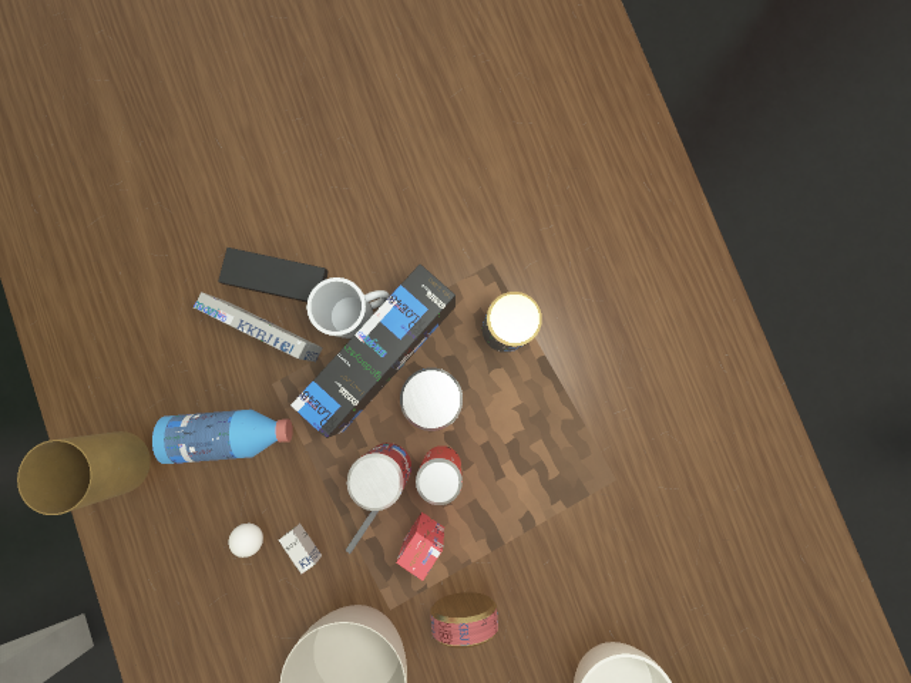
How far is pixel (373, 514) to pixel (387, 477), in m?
0.11m
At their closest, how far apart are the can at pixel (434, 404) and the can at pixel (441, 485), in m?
0.02m
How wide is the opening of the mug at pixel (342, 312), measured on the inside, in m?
0.06m
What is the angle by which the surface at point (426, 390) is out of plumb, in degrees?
90 degrees
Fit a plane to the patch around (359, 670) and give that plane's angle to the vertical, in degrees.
90 degrees
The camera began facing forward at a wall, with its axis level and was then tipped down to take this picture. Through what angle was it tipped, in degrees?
85 degrees
